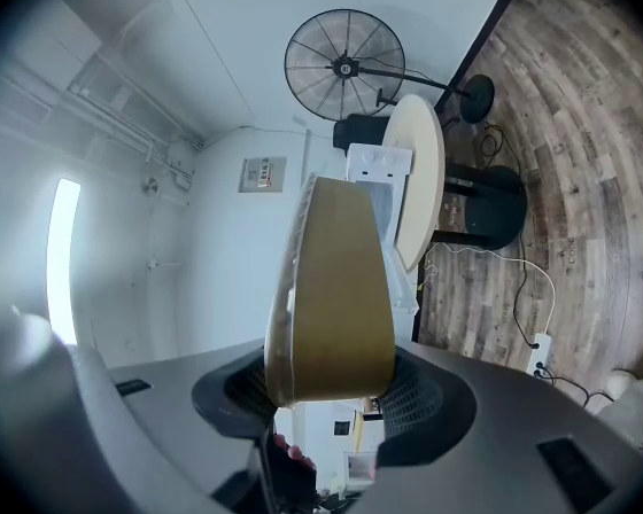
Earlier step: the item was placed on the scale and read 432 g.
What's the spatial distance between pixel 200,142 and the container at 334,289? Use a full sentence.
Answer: As the crow flies, pixel 200,142 to the container at 334,289 is 296.6 centimetres.
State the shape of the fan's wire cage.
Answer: Round
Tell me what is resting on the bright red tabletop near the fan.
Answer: The tabletop near the fan is actually pale cream, not bright red, and a white device with a row of knobs or buttons is on it.
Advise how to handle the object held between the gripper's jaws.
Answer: Grip it gently and keep it steady.
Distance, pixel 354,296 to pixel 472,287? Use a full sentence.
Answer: Going straight from pixel 354,296 to pixel 472,287 covers 145.7 centimetres.
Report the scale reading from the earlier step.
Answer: The scale read 432 g.
